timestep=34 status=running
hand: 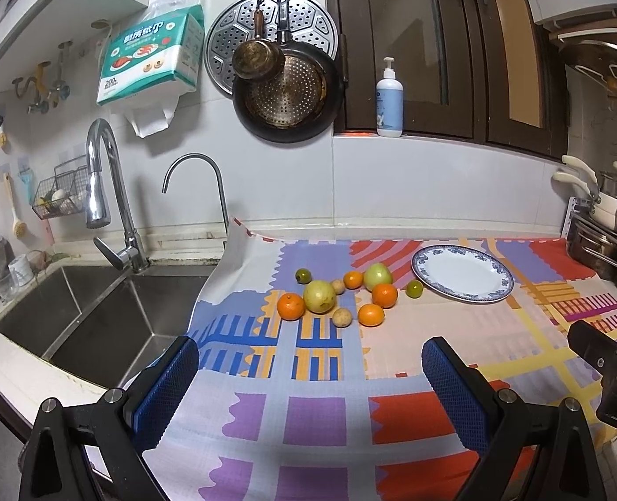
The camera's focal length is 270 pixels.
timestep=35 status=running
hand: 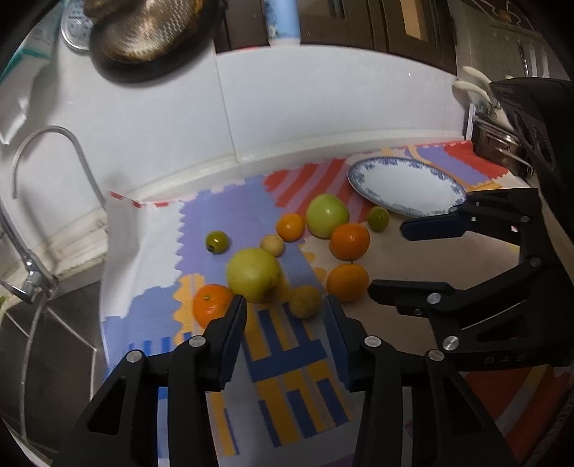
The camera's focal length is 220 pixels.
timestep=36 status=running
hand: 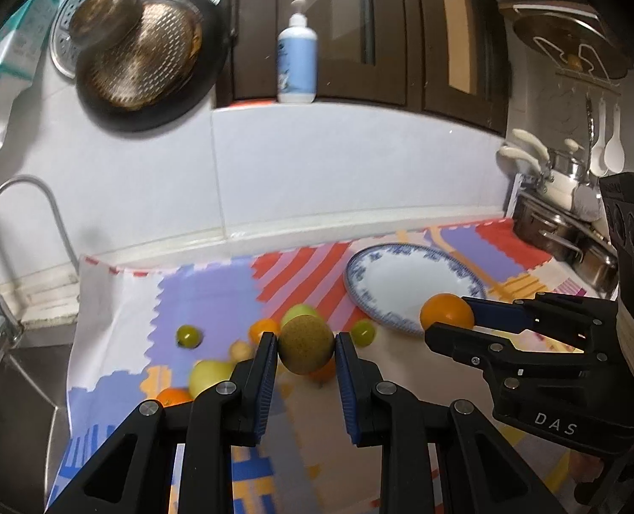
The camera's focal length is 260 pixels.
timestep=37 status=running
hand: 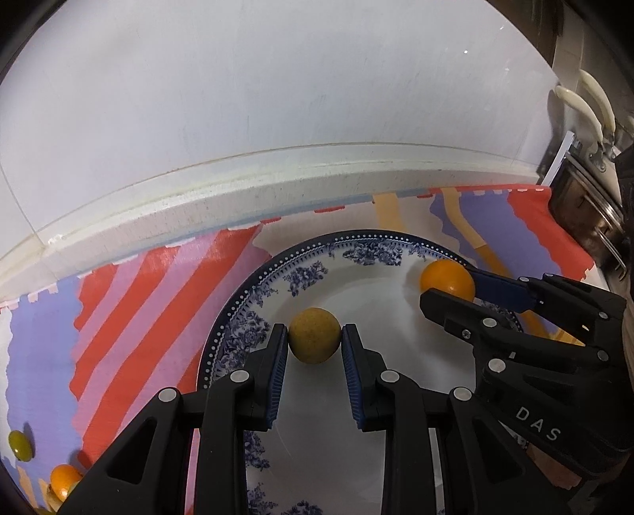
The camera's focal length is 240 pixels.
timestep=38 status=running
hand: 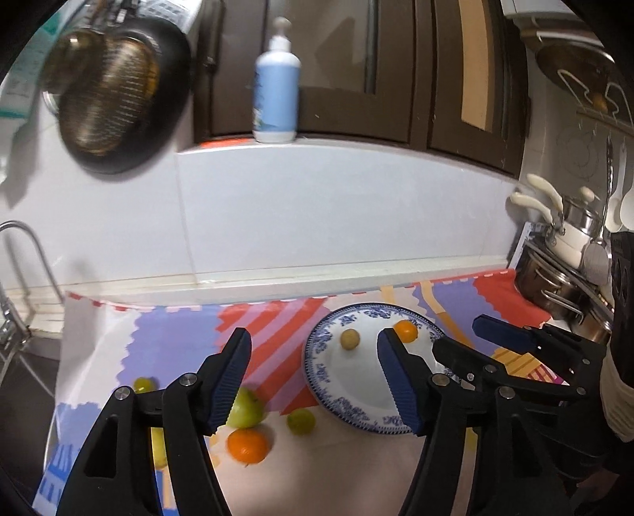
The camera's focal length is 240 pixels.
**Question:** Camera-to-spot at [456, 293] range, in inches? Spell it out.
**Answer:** Seventeen inches.

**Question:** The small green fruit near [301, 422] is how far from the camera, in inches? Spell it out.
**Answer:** Eight inches.

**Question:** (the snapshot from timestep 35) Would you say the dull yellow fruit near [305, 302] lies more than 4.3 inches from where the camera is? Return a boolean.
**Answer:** True

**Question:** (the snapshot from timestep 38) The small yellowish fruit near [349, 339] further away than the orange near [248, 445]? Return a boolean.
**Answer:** True

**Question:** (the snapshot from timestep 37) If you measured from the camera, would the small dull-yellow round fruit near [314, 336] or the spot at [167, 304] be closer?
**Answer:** The small dull-yellow round fruit near [314, 336].

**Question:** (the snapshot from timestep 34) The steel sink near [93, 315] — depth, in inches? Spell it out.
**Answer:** Eighteen inches.

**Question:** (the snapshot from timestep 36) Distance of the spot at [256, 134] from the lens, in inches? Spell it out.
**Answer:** Thirteen inches.

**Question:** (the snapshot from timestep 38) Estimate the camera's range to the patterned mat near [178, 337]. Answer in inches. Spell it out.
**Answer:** Twelve inches.

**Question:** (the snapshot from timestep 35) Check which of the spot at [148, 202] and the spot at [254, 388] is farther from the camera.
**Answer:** The spot at [148, 202].

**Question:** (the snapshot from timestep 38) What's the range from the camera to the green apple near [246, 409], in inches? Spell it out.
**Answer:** Eight inches.

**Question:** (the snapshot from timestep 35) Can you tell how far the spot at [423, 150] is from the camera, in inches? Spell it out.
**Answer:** Seventeen inches.

